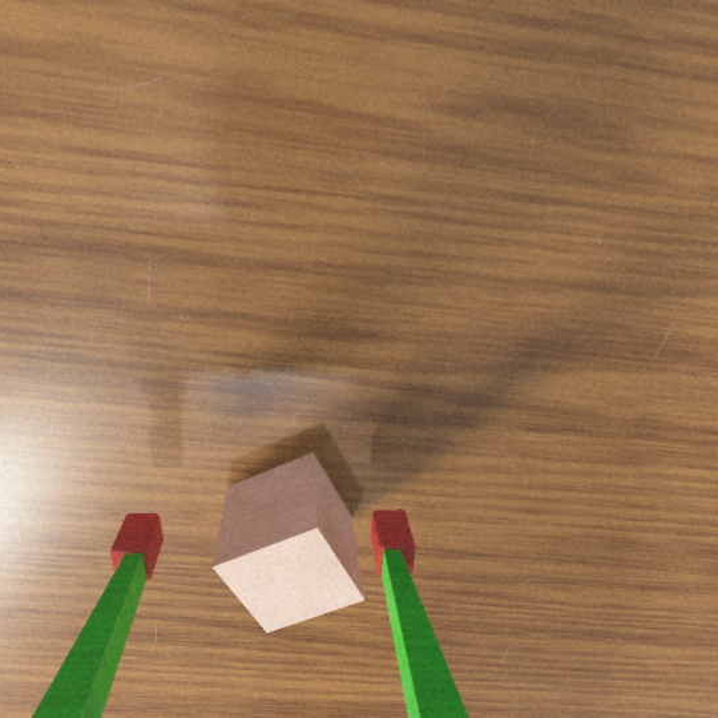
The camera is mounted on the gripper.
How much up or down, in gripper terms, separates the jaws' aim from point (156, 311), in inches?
Up 2.4 inches
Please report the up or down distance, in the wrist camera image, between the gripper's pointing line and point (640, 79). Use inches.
Up 4.7 inches
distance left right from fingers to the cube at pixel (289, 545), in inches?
Right 0.3 inches
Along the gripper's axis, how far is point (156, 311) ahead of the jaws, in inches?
0.9 inches
